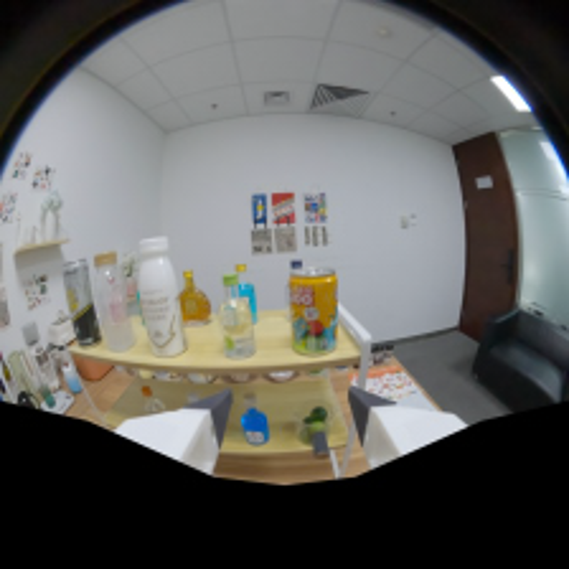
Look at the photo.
> Suppose the frame were flipped horizontally; would the small blue bottle at column 252, row 422 then be leftward of the tall white bottle at column 158, row 290?
yes
> If a robot correctly reported which side of the small blue bottle at column 252, row 422 the tall white bottle at column 158, row 290 is on, what did it report, left or right?
left
